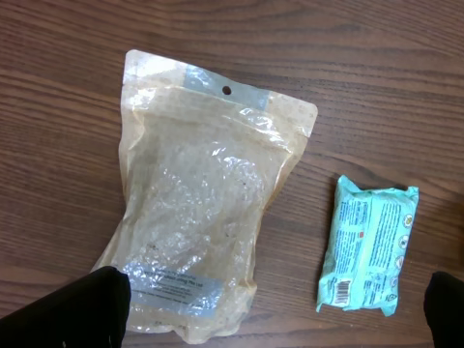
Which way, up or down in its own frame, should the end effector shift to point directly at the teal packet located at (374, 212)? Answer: down
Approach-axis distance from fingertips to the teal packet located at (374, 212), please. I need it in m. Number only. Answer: 0.162
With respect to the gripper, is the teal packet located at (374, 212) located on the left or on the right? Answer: right
